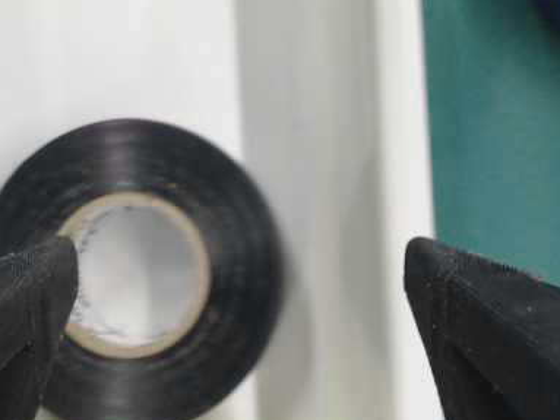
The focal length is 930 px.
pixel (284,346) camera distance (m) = 0.22
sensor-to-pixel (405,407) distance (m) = 0.18
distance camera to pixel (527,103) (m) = 0.22
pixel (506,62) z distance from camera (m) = 0.22
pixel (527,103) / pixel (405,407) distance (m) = 0.08
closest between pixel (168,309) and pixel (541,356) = pixel (541,356)
